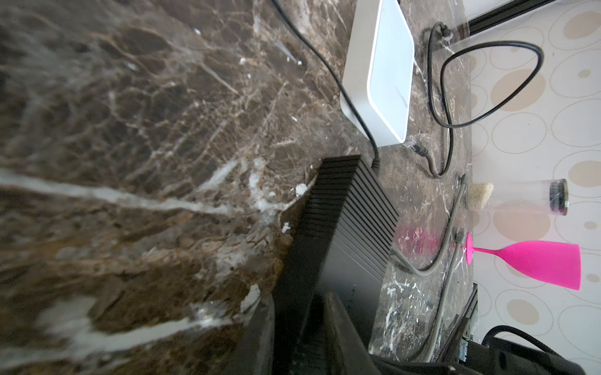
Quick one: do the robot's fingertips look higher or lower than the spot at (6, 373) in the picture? The robot's fingertips are higher in the picture.
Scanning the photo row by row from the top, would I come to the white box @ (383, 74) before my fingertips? Yes.
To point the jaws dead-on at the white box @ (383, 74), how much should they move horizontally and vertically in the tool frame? Move the gripper 64 mm to the right and 88 mm up.
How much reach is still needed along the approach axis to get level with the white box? About 106 mm, forward only.
